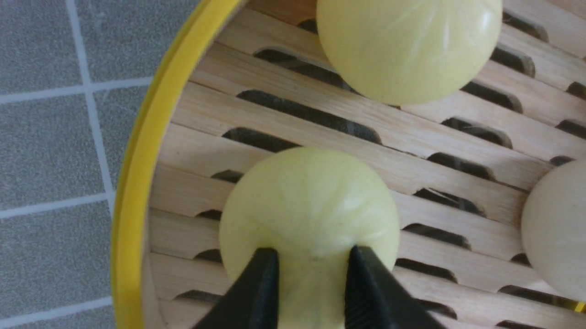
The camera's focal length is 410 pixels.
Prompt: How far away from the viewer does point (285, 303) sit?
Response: Close to 109 millimetres.

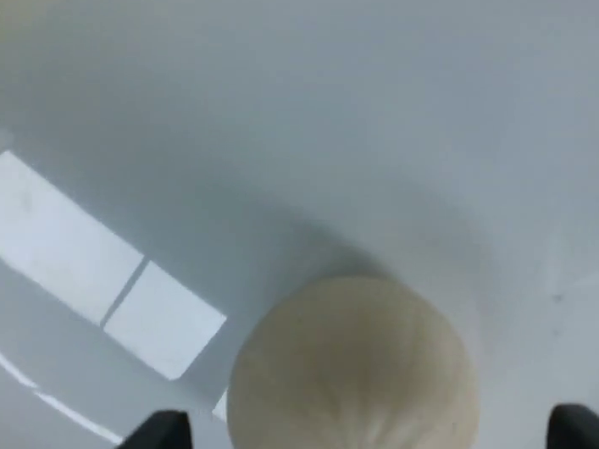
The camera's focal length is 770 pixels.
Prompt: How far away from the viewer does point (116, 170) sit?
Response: Close to 173 millimetres.

